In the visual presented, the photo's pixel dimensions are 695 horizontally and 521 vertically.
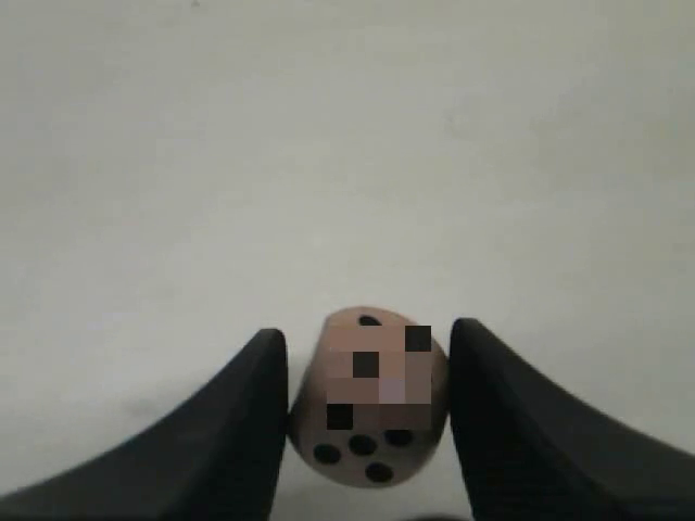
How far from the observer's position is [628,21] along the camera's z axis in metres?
0.28

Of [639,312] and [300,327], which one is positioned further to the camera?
[639,312]

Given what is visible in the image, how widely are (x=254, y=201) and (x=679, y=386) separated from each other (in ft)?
0.64

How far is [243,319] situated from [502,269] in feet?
0.37

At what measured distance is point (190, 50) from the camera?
0.24 meters

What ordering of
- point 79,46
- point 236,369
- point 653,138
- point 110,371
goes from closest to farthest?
1. point 236,369
2. point 110,371
3. point 79,46
4. point 653,138

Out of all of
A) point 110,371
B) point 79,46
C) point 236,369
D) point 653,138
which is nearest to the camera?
point 236,369

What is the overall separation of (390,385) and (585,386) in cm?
15.0

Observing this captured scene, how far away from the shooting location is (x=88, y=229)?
0.21 m

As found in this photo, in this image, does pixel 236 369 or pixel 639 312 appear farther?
pixel 639 312

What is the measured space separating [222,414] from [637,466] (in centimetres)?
5.4

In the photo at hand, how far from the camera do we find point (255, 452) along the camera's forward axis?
87mm

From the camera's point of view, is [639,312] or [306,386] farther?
[639,312]

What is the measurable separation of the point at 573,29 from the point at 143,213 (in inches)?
8.88

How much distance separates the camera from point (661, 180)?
0.26 metres

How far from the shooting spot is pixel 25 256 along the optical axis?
0.21 metres

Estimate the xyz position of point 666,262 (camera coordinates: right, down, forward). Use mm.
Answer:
(144, 10, 243)

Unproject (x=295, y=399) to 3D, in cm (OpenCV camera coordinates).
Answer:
(-1.1, 3.4, 11.5)

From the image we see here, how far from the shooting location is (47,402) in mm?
196

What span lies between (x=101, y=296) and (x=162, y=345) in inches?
1.19

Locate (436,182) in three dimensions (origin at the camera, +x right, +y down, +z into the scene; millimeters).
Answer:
(40, -25, 239)

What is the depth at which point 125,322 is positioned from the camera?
207 millimetres

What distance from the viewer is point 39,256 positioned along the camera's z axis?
20.9 cm
